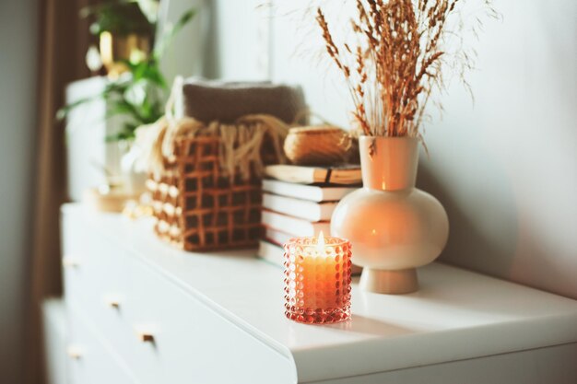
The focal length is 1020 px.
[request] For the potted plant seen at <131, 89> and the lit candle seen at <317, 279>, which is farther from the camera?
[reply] the potted plant
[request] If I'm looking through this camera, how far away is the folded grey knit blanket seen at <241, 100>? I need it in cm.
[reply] 171cm
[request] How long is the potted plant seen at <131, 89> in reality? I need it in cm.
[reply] 41cm
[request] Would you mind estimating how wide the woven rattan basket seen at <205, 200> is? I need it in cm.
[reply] 19cm
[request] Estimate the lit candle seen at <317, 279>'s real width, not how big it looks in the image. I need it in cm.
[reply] 8cm
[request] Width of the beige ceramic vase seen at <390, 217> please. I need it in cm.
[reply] 15cm
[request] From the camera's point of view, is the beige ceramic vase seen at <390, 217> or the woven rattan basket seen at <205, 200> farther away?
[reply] the woven rattan basket
